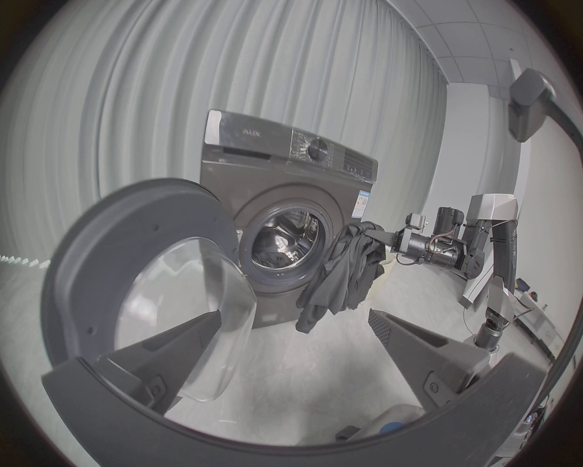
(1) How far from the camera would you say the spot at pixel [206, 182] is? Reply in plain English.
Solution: Depth: 36.0cm.
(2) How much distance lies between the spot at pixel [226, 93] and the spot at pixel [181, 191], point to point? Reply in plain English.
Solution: Straight line: 86.0cm.
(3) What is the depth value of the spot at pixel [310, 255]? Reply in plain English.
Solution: Maybe 69.4cm.
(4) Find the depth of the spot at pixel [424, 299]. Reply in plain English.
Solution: I'd estimate 114.4cm.
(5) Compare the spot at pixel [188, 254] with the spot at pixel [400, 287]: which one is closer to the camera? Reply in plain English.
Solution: That's the spot at pixel [188, 254].
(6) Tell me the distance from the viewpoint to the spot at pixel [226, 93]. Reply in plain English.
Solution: Estimated at 63.9cm.
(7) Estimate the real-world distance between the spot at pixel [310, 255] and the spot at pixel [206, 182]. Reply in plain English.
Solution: Best guess: 50.5cm.
